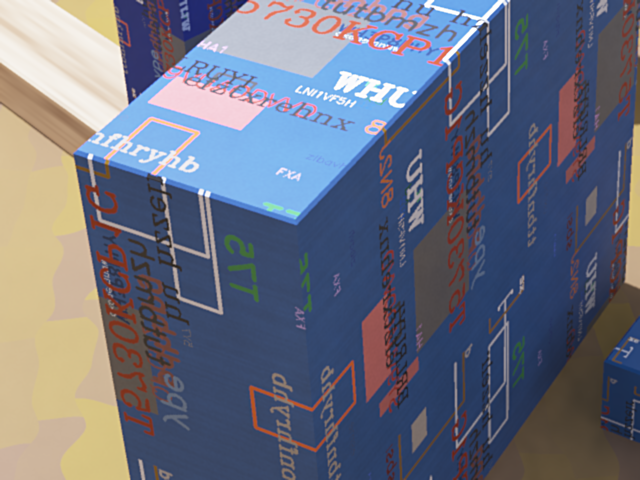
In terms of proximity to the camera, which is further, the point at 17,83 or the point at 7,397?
the point at 17,83

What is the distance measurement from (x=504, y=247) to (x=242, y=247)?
121 millimetres

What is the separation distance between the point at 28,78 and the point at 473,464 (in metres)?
0.26

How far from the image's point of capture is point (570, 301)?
570mm

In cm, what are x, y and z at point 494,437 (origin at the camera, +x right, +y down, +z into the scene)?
(5.2, 5.8, 54.4)

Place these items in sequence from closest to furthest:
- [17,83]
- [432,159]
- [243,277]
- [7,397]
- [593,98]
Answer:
[243,277]
[432,159]
[593,98]
[7,397]
[17,83]

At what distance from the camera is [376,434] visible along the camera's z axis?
46.4 cm

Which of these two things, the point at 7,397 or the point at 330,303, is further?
the point at 7,397

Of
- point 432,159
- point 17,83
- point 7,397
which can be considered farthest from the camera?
point 17,83

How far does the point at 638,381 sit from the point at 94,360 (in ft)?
0.58

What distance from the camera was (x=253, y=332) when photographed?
42.2cm

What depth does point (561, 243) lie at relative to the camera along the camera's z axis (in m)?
0.55

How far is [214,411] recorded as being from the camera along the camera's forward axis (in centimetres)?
44.7

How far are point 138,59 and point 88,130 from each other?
71 mm

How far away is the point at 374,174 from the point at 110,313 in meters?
0.08

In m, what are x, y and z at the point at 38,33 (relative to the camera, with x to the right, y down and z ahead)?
(-0.110, -0.081, 0.719)

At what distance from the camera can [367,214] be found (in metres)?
0.42

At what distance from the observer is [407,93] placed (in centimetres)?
42.9

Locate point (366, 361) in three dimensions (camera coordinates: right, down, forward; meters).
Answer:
(0.011, 0.029, 0.446)

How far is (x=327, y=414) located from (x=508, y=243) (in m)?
0.10

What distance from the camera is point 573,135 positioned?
530 millimetres

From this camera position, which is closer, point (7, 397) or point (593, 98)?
point (593, 98)

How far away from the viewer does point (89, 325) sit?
0.61m
